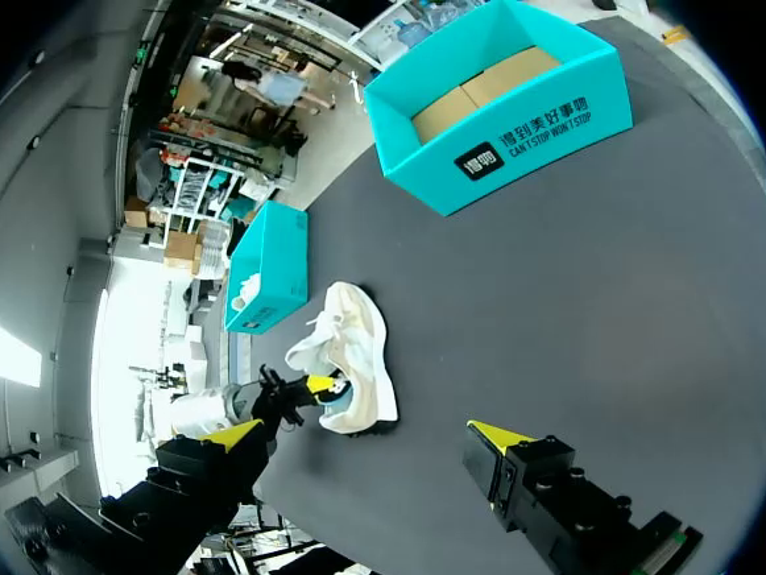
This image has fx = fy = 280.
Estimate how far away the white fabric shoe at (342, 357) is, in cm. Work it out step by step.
Physical size ≈ 15.7 cm
Endpoints: (289, 365), (382, 352)
Size in pixels = √((382 − 289)² + (365 − 352)²) = 94 px
Distance from the camera = focal length × physical size ÷ size in pixels = 280 × 15.7 ÷ 94 = 46.8 cm
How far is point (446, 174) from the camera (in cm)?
32.2
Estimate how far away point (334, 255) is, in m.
0.651
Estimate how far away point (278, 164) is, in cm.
292.0
